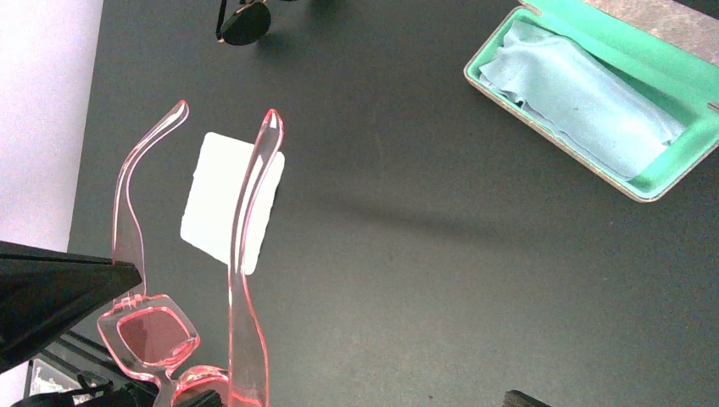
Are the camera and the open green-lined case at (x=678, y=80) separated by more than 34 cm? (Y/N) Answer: N
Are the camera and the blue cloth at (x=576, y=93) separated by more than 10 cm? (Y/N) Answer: Y
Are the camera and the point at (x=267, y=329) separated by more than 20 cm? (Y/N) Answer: Y
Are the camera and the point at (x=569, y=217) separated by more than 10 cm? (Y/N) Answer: Y
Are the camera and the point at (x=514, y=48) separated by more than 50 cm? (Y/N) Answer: N
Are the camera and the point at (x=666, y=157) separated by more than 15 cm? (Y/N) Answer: Y
